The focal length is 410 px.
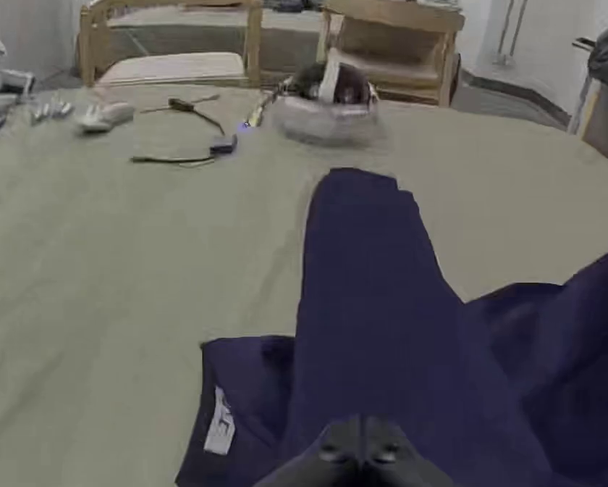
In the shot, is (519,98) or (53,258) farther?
(519,98)

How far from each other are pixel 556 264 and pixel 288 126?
495 millimetres

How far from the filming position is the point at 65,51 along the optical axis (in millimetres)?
2989

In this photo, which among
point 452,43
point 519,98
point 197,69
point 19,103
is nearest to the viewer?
point 19,103

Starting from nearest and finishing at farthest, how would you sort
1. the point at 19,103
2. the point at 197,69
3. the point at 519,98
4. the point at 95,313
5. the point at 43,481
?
the point at 43,481 < the point at 95,313 < the point at 19,103 < the point at 197,69 < the point at 519,98

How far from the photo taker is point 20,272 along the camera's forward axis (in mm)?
394

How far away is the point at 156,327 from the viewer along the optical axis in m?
0.354

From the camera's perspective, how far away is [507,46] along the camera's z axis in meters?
3.203

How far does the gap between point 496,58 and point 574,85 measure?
828 millimetres

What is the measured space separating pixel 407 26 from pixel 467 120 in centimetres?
58.4

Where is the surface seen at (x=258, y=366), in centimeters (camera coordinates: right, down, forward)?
(-3.7, 9.5, 31.1)

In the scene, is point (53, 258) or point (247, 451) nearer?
point (247, 451)

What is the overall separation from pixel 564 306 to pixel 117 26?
2207mm

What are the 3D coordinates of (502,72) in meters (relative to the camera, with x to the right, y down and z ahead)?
(1.824, -1.638, 3.364)

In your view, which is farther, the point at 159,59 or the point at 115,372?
the point at 159,59

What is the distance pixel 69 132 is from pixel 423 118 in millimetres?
764

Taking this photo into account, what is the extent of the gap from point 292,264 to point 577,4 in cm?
370.3

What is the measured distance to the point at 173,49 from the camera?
6.084 feet

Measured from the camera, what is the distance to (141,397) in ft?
0.970

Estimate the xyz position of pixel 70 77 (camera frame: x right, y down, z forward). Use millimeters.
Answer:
(-1976, -1359, 2943)

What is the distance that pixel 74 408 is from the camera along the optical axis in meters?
0.279

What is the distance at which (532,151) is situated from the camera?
0.819 metres

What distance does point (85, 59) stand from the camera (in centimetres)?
105.9
